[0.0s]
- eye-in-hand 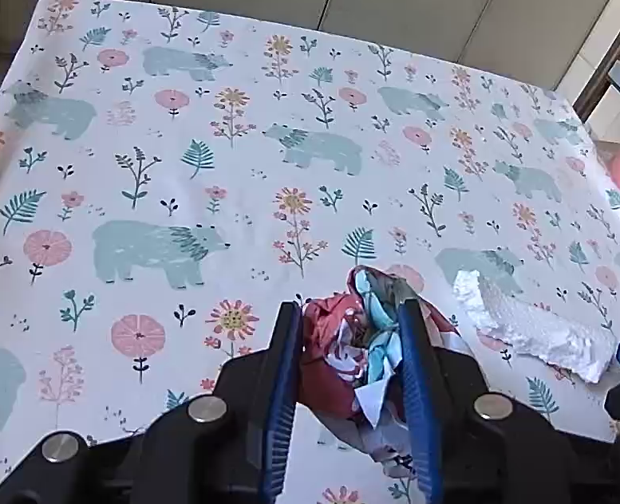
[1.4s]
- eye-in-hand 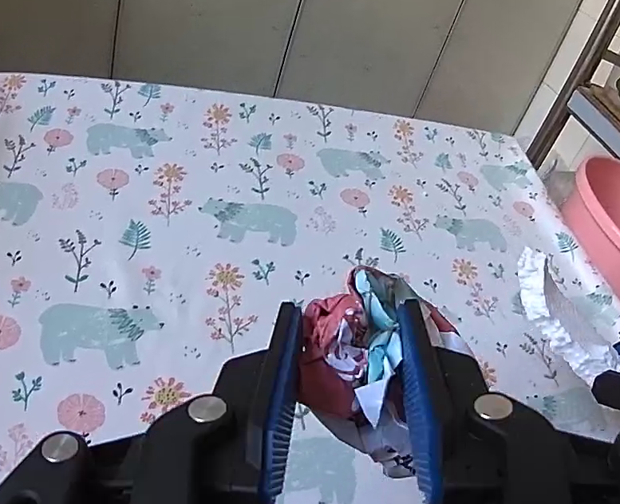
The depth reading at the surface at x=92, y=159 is 0.323 m.
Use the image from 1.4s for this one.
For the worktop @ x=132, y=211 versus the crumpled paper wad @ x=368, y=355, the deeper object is the worktop.
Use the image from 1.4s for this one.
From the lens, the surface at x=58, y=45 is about 0.918 m away.
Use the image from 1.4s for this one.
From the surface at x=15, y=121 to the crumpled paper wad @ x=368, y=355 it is 0.336 m.
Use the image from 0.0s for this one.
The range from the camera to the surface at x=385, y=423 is 0.108 m.
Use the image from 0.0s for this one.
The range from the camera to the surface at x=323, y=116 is 0.335 m.
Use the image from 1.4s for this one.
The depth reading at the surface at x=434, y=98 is 1.264 m.
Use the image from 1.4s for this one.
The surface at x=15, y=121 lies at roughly 0.318 m from the camera.
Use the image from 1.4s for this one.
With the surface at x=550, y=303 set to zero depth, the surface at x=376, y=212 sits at 0.145 m.
